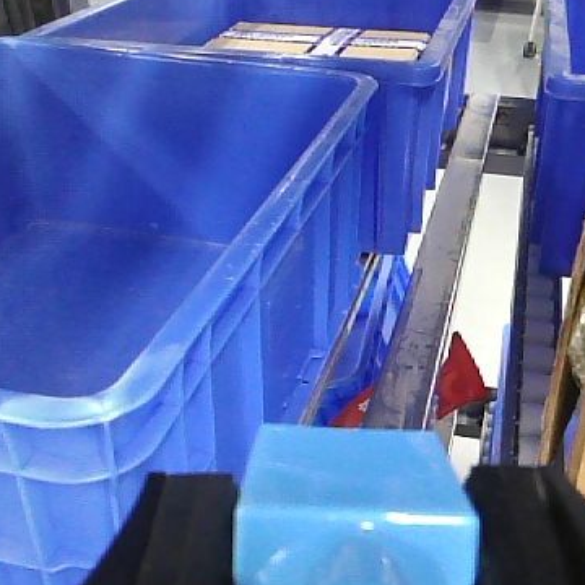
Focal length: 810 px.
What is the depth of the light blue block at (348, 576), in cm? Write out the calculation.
Actual size ~ 2.8 cm
Edges: (234, 576), (475, 576)
Size in the image = 475 - 234 = 241 px
Distance = focal length * actual size / size in the image = 810 * 2.8 / 241 = 9.4 cm
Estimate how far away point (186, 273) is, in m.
0.63
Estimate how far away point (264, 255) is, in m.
0.38
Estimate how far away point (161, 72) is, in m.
0.61
